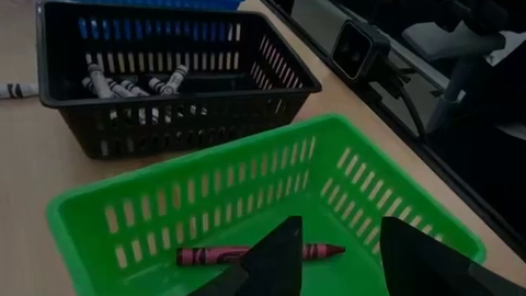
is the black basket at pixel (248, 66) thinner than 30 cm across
Yes
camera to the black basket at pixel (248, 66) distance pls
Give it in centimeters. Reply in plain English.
It's 31 cm away.
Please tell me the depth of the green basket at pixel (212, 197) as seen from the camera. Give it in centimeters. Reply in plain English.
The green basket at pixel (212, 197) sits about 18 cm away.
